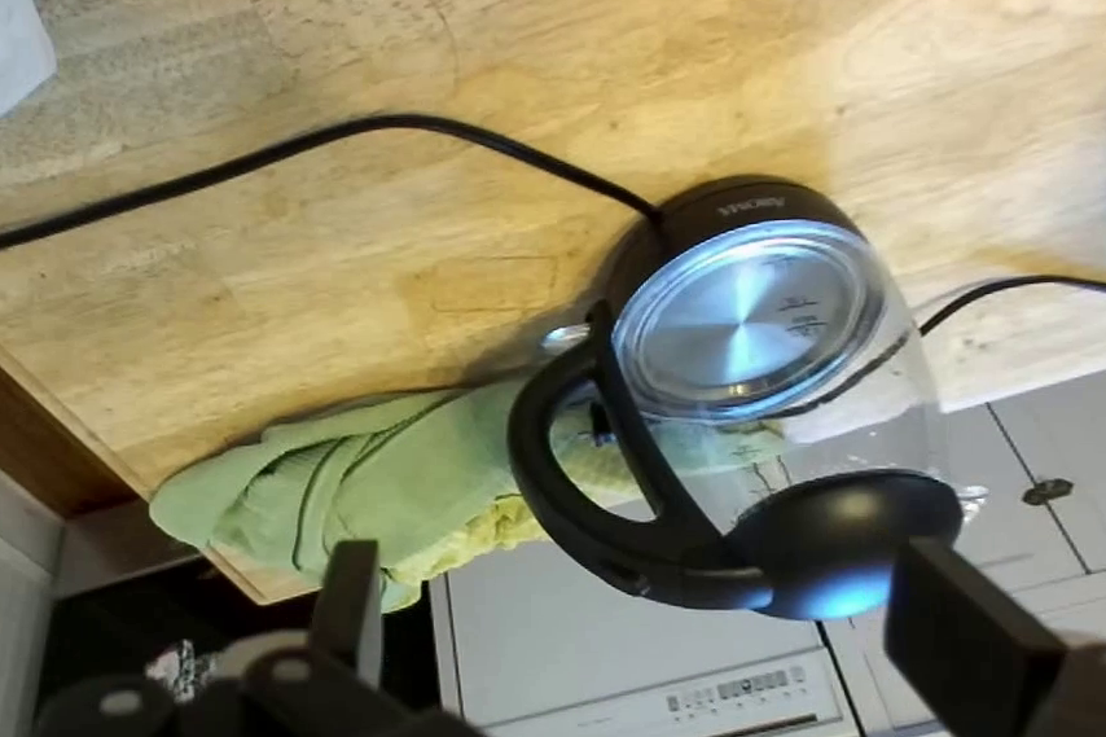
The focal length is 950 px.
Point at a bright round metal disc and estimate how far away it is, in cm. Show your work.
Position in the image: (745, 317)
Edge pixels: (626, 380), (885, 269)
Size in the image = sqrt((885 - 626)^2 + (380 - 269)^2) = 282 px
True size: about 14.7 cm
Depth = focal length * true size / size in the image = 950 * 14.7 / 282 = 49.5 cm
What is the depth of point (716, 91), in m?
0.470
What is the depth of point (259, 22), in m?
0.420
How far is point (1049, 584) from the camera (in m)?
1.407
